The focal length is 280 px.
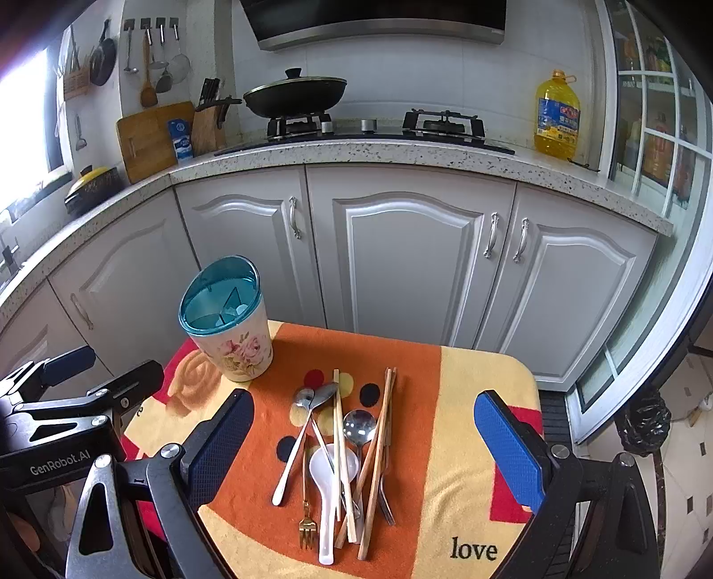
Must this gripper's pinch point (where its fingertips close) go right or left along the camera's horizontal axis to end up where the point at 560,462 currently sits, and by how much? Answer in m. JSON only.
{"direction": "right", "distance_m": 0.060}

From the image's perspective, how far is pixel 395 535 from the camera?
215mm

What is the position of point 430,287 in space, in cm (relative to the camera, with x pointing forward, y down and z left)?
(65.6, -7.1, -17.5)

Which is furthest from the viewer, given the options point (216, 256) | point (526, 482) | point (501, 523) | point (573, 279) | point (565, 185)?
point (216, 256)

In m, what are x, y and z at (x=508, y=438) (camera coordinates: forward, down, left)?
(0.079, 0.042, -0.052)

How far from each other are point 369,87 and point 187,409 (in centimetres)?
113.1

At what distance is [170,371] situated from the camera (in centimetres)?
38.1

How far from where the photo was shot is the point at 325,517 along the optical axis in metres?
0.224

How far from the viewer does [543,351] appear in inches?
27.26

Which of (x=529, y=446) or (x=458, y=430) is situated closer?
(x=529, y=446)

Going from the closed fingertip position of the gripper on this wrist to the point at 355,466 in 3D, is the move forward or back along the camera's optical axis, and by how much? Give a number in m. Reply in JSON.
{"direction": "forward", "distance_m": 0.143}

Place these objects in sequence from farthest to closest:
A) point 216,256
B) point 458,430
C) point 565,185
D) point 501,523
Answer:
1. point 216,256
2. point 565,185
3. point 458,430
4. point 501,523

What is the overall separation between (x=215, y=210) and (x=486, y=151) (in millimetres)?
688

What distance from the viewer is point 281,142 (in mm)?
545

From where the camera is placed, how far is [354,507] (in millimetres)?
234

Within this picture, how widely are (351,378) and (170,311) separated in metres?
0.692

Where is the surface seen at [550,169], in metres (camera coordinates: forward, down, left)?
(0.368, -0.276, -0.360)

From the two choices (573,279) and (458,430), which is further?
(573,279)

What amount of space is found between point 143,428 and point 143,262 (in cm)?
51.2

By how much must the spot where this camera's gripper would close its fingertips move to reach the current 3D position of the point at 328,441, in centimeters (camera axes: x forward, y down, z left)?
(17.4, 11.3, 3.7)

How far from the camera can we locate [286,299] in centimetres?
81.5

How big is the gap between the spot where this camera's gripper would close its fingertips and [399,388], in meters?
0.241

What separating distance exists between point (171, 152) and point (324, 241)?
80.7 centimetres

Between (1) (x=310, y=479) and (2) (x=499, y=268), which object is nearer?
(1) (x=310, y=479)

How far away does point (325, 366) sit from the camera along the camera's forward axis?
390 millimetres

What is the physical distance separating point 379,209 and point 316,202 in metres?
0.145

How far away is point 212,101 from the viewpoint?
0.607 m
